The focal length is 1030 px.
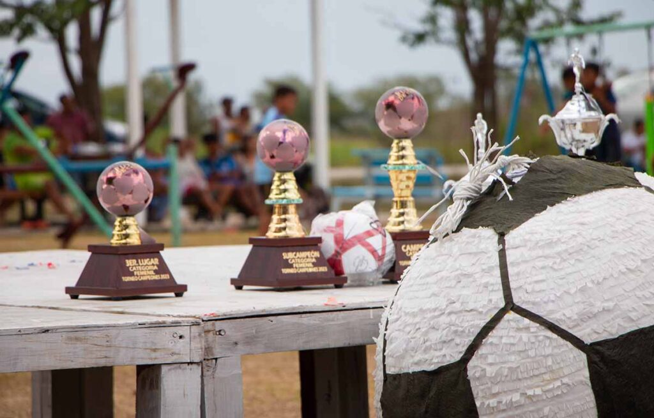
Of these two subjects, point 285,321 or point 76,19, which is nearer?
point 285,321

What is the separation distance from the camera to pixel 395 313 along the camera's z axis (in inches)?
80.7

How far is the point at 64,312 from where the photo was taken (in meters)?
2.38

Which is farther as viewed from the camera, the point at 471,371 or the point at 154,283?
the point at 154,283

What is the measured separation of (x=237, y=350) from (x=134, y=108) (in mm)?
9553

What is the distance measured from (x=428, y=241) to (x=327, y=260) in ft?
2.62

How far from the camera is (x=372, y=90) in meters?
36.5

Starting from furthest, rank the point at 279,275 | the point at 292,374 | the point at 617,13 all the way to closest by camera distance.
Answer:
the point at 617,13, the point at 292,374, the point at 279,275

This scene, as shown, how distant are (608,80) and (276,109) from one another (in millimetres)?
3348

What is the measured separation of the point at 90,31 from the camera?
14.4m

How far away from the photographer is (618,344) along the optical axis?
1867 mm

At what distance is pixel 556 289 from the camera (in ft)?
6.14

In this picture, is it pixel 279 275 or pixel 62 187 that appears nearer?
pixel 279 275

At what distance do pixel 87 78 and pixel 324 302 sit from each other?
12.9m

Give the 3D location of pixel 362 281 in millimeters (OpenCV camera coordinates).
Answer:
(101, 206, 2934)

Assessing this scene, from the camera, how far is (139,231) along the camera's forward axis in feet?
9.06

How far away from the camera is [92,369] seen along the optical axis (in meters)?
3.75

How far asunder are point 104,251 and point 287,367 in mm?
3294

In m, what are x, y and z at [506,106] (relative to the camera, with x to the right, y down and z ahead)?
(3.59, -2.04, 20.52)

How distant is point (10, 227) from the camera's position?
1327cm

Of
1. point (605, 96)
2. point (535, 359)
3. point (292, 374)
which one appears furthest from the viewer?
point (605, 96)

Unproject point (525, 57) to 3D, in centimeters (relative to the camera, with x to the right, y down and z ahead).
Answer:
(172, -131, 888)

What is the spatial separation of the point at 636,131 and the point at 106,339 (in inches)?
635
